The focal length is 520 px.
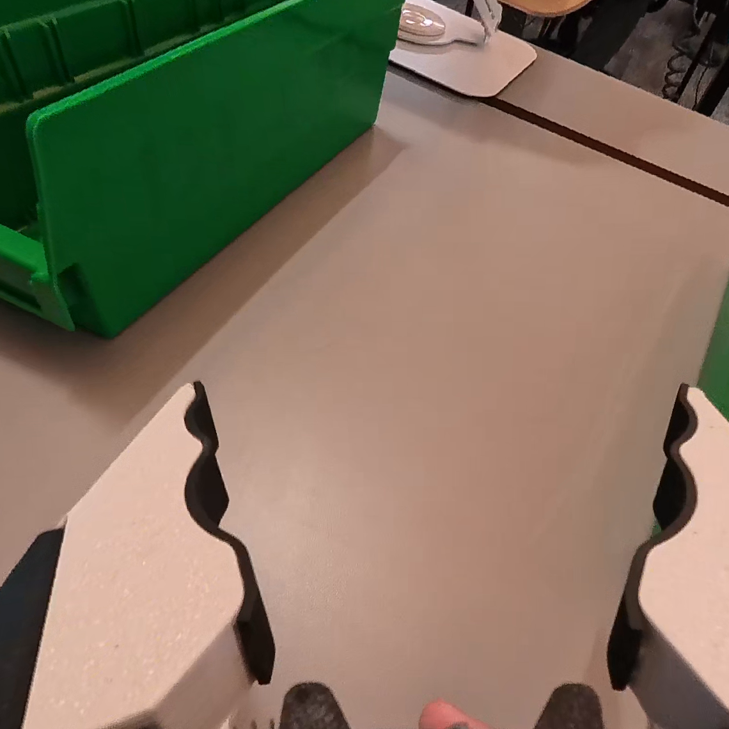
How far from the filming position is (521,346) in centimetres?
27.8

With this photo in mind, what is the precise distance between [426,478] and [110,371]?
14.4cm

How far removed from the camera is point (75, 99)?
180mm

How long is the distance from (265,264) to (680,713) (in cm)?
27.6

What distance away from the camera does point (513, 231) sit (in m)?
0.347

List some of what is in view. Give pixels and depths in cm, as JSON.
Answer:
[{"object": "bare grey table", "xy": [425, 267], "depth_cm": 31.2}]

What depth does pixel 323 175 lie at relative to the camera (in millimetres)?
359

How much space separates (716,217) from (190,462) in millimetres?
457

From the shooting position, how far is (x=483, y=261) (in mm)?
323

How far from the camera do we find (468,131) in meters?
0.426

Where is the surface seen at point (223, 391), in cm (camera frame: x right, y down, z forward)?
(-6.0, 1.4, 24.1)

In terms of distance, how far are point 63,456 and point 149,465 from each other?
5.40 inches

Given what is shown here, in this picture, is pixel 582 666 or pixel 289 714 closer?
pixel 289 714

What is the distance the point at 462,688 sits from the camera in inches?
6.58

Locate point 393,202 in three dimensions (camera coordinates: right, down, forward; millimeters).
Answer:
(23, -104, 351)

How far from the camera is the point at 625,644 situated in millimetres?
65
